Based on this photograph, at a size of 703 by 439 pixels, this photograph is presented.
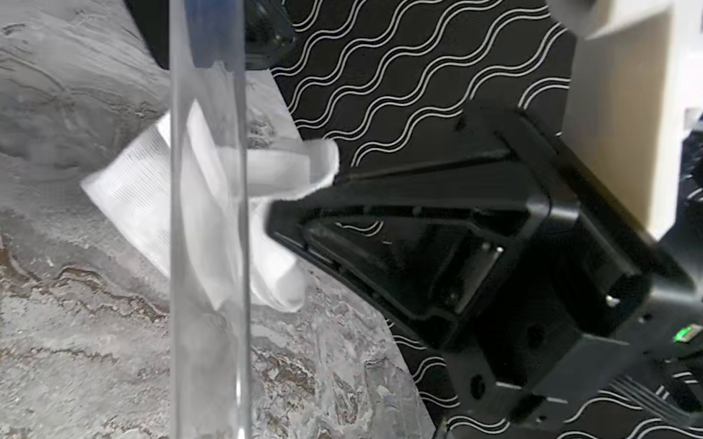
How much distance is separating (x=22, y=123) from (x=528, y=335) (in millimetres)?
296

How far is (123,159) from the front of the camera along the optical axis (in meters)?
0.172

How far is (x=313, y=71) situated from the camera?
2.353 feet

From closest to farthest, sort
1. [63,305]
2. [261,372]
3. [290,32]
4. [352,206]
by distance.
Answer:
[352,206]
[63,305]
[261,372]
[290,32]

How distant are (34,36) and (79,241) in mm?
150

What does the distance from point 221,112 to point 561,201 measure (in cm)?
11.5

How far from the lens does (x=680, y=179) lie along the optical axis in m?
0.188

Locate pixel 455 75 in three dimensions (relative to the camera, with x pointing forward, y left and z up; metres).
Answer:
(0.666, -0.115, 0.160)

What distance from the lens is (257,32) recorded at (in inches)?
21.27

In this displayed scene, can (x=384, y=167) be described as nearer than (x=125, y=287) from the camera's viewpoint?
Yes

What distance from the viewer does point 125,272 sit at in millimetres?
303

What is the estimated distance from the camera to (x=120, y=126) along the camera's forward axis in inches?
14.03

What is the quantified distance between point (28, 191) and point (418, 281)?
0.229 m

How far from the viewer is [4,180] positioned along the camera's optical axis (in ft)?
0.807

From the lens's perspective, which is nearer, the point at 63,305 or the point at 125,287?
the point at 63,305

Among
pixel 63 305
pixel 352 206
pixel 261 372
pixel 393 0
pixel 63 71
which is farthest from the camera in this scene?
pixel 393 0

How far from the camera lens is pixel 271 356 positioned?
41.7cm

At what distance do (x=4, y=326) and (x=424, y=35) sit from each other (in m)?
0.587

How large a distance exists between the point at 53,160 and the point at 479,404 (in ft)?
0.899

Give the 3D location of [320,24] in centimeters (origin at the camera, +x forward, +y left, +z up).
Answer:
(70.8, 5.0, 24.9)

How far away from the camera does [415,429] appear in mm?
627

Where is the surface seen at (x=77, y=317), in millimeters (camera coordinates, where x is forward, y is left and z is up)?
(254, 160, -53)

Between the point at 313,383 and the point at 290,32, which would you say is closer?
the point at 313,383
